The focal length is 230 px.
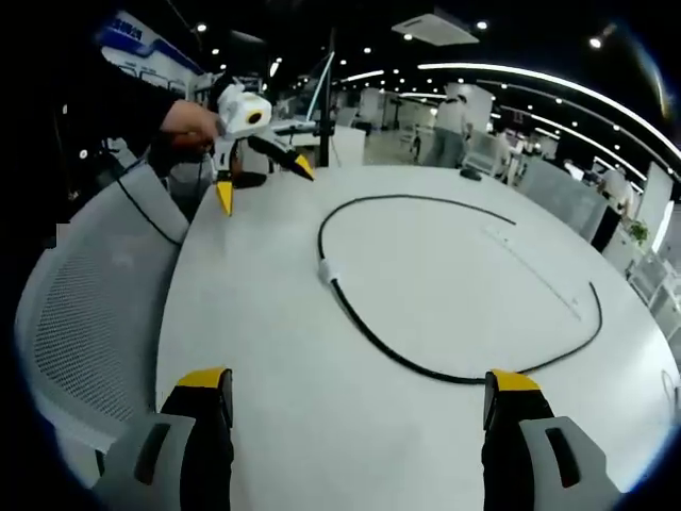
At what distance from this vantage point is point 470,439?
0.429 ft

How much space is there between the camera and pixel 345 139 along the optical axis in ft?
6.270

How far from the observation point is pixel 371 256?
1.136ft

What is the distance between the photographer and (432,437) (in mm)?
139

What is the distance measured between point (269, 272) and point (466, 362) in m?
0.272

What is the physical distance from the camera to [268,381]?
0.177 m

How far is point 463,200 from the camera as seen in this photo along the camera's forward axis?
0.618m

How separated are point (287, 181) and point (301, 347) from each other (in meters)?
0.569

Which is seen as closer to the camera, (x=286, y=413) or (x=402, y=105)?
(x=286, y=413)

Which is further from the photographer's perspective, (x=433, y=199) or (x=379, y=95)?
(x=379, y=95)

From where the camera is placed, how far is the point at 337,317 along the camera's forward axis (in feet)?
0.805

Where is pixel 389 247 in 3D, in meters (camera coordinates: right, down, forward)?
(0.069, -0.027, 0.369)

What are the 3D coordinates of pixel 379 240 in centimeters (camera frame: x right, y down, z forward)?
(5.4, -4.1, 38.5)

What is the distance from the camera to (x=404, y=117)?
4773 mm

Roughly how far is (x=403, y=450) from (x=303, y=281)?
22.8 cm

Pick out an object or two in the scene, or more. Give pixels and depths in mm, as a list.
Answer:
- gland (327, 270): 296 mm

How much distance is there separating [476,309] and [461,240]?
7.59 inches
